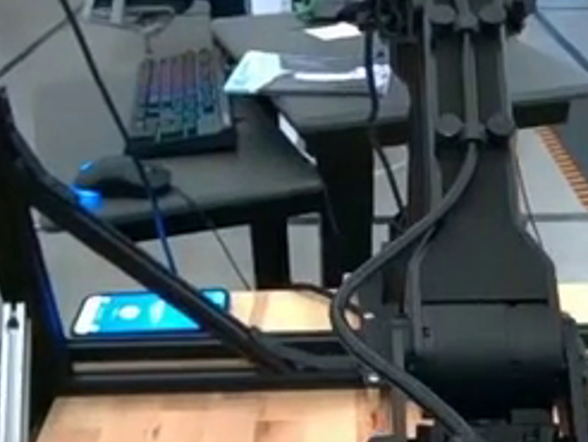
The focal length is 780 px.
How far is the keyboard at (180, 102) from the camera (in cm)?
114.9
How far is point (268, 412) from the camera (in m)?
0.722
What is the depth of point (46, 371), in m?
0.722
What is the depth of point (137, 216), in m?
0.940
